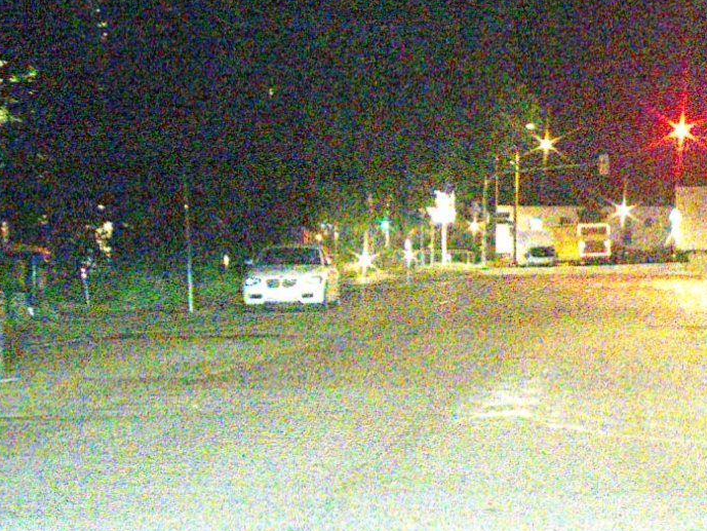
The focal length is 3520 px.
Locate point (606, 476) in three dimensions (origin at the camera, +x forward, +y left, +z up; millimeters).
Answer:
(22906, -1652, -1361)

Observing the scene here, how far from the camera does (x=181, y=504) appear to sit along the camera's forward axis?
19967 millimetres

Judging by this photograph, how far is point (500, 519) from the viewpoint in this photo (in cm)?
1930

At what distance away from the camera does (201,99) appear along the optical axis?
262 feet

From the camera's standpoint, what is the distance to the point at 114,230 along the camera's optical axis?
7433 cm

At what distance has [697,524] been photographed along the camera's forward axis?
750 inches

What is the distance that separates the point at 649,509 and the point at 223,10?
60.4 meters

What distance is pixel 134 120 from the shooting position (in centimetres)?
7765

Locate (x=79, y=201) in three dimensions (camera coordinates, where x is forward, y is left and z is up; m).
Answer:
(70.45, 5.49, 1.26)

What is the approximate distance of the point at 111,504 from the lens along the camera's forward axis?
1997cm

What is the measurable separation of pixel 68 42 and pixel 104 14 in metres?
1.02

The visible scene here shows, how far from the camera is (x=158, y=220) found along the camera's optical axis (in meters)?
77.1

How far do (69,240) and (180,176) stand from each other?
15095mm

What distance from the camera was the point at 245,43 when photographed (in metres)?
78.4

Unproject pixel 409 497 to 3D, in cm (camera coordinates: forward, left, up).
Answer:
(2043, -33, -134)
